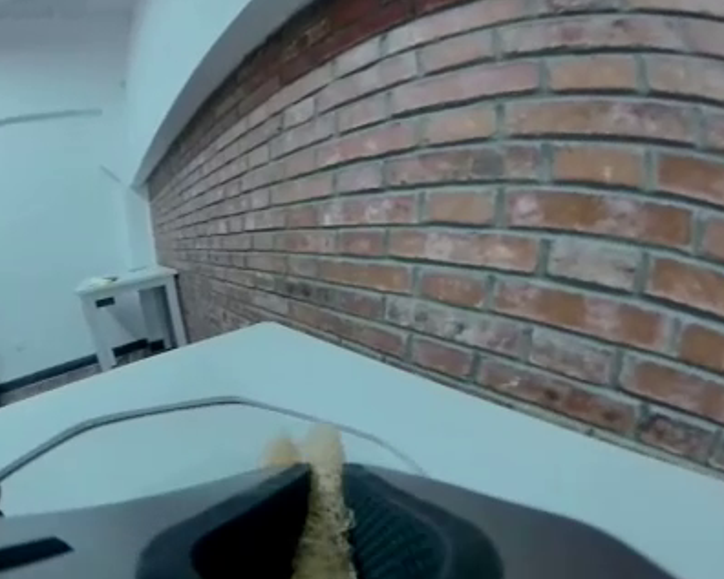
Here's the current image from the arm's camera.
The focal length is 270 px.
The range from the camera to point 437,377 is 18in.
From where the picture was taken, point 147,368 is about 13in away.
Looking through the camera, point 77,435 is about 7in away.
